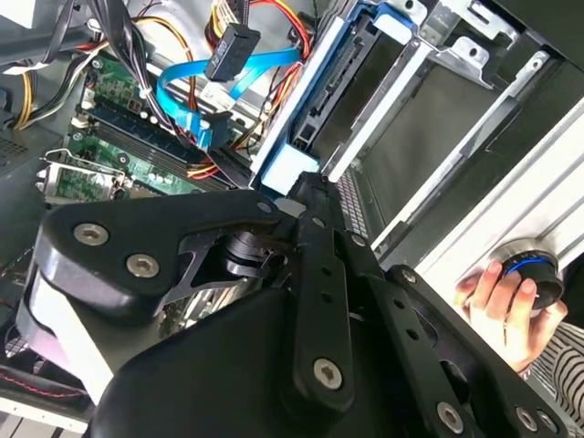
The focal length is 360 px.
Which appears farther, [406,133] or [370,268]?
[406,133]

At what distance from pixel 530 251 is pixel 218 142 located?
0.376m

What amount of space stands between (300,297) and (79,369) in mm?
43

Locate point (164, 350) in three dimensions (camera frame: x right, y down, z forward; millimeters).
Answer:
(-21, 22, 60)

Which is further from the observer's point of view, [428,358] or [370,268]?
[370,268]

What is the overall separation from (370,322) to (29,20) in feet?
0.595

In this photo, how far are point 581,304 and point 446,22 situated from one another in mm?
731

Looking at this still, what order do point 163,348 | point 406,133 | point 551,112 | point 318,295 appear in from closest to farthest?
point 163,348
point 318,295
point 551,112
point 406,133

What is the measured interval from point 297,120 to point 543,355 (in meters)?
0.746

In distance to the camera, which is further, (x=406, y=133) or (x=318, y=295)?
(x=406, y=133)

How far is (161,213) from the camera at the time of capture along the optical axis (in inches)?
3.43

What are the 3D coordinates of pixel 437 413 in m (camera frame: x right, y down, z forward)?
(0.027, 0.035, 0.065)

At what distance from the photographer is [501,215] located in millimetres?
384

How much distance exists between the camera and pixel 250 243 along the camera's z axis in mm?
107

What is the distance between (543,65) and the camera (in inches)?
5.91

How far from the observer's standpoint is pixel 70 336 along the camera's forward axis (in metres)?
0.065

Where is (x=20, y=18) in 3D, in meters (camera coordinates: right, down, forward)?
(-0.114, -0.084, 0.152)

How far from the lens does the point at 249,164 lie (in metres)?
0.272

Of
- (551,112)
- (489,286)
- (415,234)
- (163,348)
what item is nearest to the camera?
(163,348)

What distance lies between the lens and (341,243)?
0.122 meters

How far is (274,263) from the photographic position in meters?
0.109

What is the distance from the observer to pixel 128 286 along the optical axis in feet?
0.213

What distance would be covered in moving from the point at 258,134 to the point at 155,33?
0.400 feet
